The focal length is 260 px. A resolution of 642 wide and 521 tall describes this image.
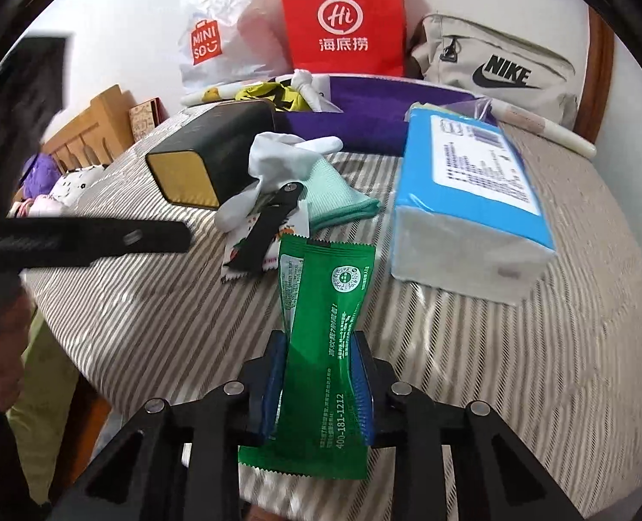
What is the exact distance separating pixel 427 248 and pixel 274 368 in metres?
0.09

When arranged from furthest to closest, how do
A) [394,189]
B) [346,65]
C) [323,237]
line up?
[346,65]
[394,189]
[323,237]

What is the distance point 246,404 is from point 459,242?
0.371ft

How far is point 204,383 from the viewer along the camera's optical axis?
0.13m

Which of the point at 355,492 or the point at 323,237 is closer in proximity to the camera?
the point at 355,492

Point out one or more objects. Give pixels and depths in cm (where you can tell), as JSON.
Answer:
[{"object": "black strap", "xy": [270, 228], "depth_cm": 18.0}, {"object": "purple cloth", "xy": [377, 121], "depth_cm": 22.9}, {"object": "red bag", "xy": [343, 23]}, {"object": "mint cloth", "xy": [336, 190], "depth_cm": 19.4}, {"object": "white shopping bag", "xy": [210, 40]}, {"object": "blue tissue pack", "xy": [471, 186], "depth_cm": 11.6}]

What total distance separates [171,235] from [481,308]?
182 mm

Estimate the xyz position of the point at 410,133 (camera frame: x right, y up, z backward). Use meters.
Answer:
(0.063, 0.089, -0.162)

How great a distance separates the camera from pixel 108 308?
163 mm

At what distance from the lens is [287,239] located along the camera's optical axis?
0.480 ft

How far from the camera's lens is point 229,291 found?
0.16m

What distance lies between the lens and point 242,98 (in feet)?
0.97

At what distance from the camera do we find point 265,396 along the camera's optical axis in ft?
0.24

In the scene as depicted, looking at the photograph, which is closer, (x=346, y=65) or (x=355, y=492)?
(x=355, y=492)

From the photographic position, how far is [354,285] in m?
0.14

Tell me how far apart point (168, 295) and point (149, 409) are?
0.12 metres

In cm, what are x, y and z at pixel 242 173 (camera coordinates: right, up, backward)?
(-7.0, 7.8, -22.0)

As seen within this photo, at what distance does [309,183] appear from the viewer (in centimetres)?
20.8
